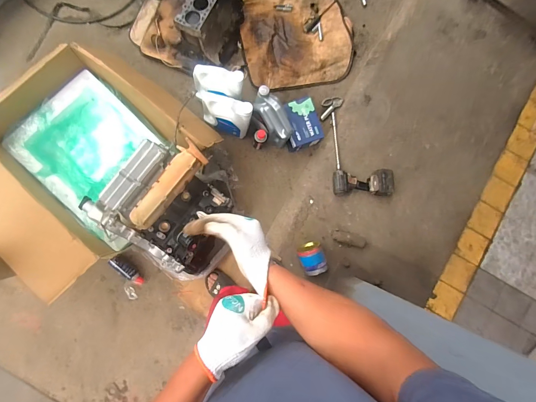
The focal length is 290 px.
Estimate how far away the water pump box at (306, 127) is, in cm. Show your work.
Edge pixels: (294, 100), (308, 147)
Real size parallel to the image plane ≈ 24.3 cm
Apparent size = √((308 − 294)² + (147 − 100)²) = 49 px
Distance = focal length × real size / apparent size = 290 × 24.3 / 49 = 143.8 cm
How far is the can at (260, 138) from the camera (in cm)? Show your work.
Edge pixels: (260, 128), (260, 148)
Real size parallel to the image plane ≈ 9.7 cm
Apparent size = 148 − 128 = 20 px
Distance = focal length × real size / apparent size = 290 × 9.7 / 20 = 140.7 cm
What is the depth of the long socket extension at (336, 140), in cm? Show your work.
Edge pixels: (332, 112), (339, 169)
Real size parallel to the image plane ≈ 29.2 cm
Apparent size = √((339 − 332)² + (169 − 112)²) = 57 px
Distance = focal length × real size / apparent size = 290 × 29.2 / 57 = 148.6 cm
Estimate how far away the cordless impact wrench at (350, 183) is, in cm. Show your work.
Edge pixels: (332, 182), (394, 182)
Real size parallel to the image plane ≈ 30.0 cm
Apparent size = 394 − 332 = 62 px
Distance = focal length × real size / apparent size = 290 × 30.0 / 62 = 140.3 cm
